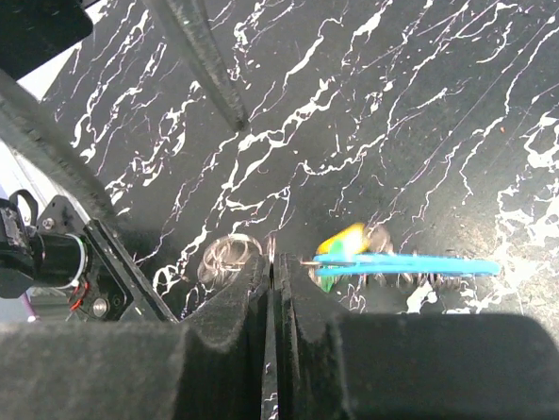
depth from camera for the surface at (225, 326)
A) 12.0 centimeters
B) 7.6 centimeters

B

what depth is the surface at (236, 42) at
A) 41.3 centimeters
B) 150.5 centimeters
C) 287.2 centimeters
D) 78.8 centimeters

A

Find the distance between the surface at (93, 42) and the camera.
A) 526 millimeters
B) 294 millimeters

A

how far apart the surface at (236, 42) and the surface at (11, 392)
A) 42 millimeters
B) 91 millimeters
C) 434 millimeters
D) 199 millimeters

C

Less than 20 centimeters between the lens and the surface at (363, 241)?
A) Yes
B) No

B

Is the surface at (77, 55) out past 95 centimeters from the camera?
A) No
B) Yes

A

